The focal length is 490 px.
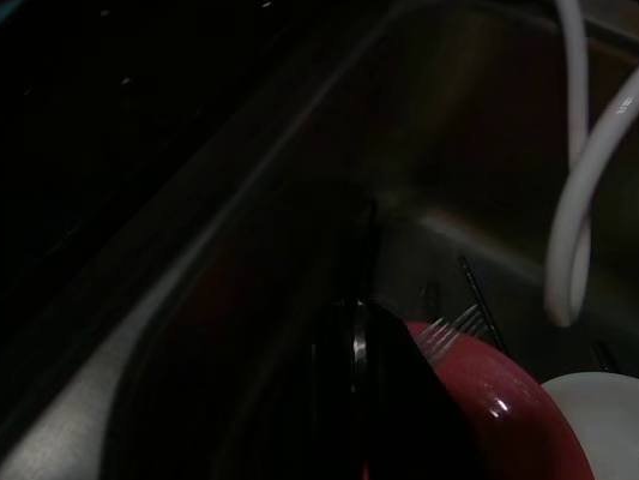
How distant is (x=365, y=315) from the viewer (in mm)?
88

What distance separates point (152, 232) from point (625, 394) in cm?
31.1

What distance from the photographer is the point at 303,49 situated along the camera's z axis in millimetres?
202

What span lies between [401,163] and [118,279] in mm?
257

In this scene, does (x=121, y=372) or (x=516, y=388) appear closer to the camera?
(x=121, y=372)

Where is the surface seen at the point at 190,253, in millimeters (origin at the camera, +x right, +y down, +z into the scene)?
(-43, 4, 158)

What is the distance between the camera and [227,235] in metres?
0.172

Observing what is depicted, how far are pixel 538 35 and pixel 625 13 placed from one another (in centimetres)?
4.6

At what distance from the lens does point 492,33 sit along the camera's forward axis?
279 millimetres

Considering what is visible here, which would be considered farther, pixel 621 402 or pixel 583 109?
pixel 621 402

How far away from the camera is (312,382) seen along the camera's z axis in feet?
0.262

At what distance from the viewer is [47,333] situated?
12.2cm

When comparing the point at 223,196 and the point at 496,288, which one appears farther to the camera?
the point at 496,288

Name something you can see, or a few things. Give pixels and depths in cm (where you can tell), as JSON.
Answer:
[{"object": "red plate", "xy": [504, 439]}, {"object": "white plate", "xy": [630, 439], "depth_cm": 29.3}, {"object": "fork", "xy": [450, 331]}]

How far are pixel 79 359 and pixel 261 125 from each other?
104 millimetres

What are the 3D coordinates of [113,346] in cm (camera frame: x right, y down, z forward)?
(-5.9, 3.0, 13.5)

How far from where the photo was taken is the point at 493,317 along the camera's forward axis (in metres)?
0.370

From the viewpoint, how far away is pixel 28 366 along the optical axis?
0.390ft
